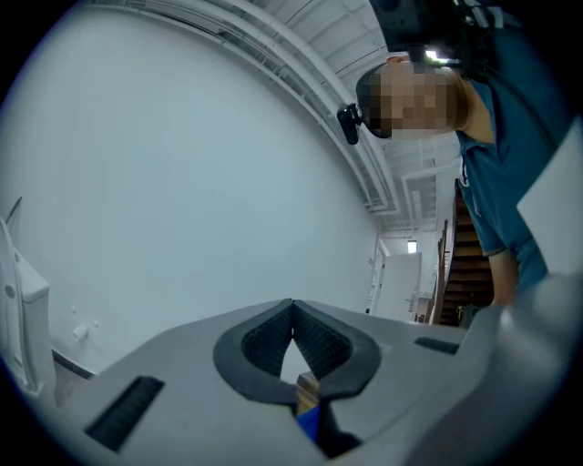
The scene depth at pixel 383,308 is 216.8 cm.
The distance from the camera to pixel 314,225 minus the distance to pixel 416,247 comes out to -128.9 cm.
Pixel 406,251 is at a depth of 286.1 cm.
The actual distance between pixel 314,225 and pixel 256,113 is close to 100.7 cm.
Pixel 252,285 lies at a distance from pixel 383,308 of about 270.5 cm.
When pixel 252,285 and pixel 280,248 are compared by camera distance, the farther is pixel 280,248.
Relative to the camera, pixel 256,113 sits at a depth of 81.9 cm.
